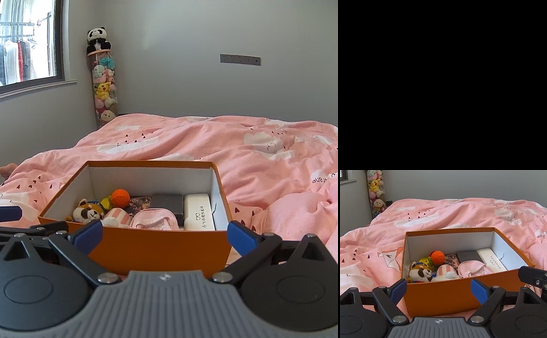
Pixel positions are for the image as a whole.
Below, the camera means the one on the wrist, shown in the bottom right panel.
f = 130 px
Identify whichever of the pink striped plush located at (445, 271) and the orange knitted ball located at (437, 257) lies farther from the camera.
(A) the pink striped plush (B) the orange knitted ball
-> (B) the orange knitted ball
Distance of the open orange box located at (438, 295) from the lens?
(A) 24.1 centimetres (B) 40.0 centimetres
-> (A) 24.1 centimetres
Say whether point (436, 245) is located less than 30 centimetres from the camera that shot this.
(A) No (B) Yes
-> (A) No
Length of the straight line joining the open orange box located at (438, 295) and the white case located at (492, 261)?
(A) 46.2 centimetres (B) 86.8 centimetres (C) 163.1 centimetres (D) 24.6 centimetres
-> (D) 24.6 centimetres
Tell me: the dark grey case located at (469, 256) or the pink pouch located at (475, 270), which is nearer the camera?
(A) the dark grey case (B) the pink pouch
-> (B) the pink pouch
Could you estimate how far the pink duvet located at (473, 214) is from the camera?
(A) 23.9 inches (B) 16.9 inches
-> (A) 23.9 inches
